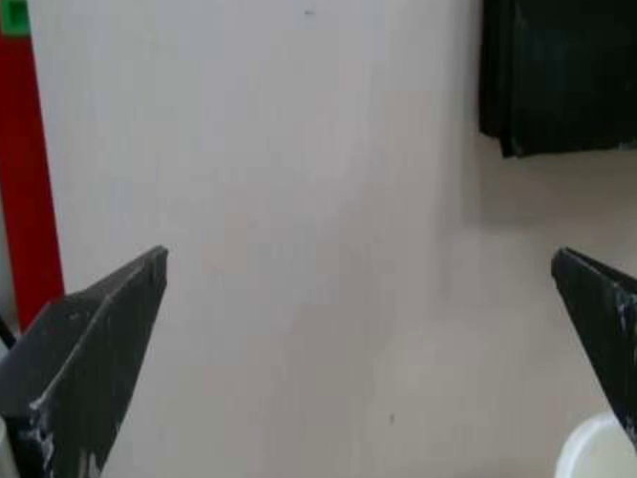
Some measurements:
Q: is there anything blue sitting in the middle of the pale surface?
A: no, nothing blue there
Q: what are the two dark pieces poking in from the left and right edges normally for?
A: gripping and holding objects
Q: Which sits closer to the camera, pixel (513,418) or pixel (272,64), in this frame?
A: pixel (272,64)
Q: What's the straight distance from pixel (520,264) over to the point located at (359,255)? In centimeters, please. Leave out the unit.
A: 16.3
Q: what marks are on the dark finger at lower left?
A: pale scuffs and worn patches
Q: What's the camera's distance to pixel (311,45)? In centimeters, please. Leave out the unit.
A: 43.6
